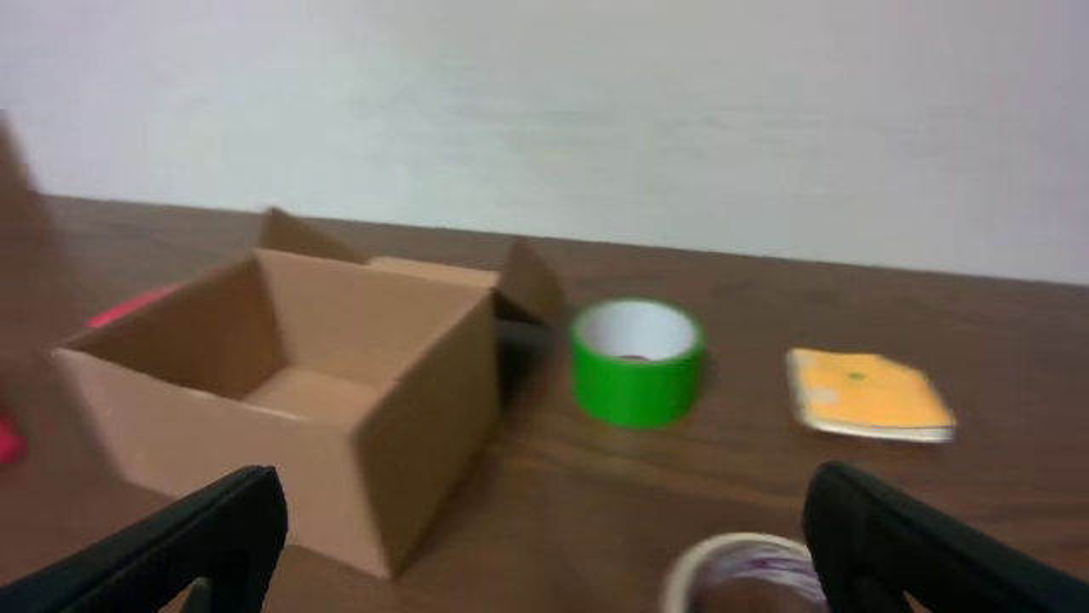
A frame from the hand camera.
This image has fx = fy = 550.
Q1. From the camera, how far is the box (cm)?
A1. 42.3

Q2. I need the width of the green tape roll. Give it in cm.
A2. 8.1

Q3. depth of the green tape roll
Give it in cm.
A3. 41.9

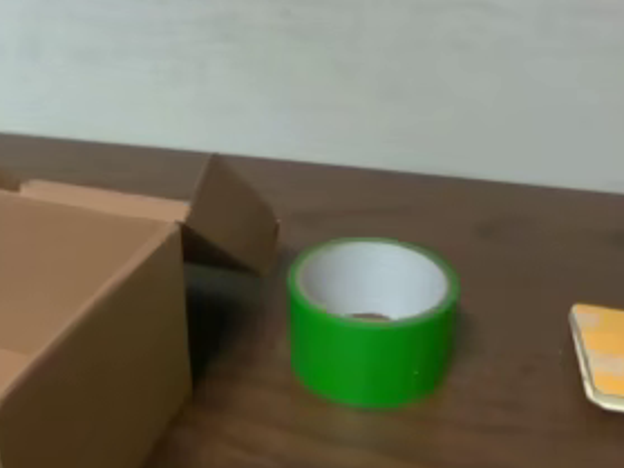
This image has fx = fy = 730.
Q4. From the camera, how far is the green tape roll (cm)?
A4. 42.0

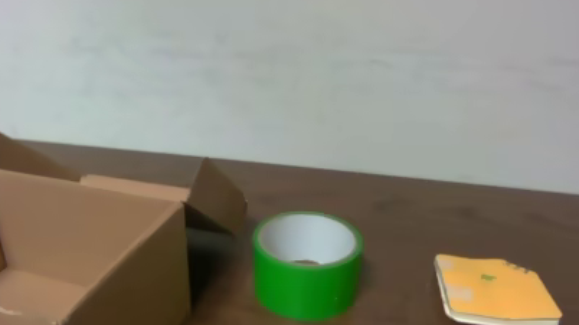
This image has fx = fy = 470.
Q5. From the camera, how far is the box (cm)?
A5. 41.0

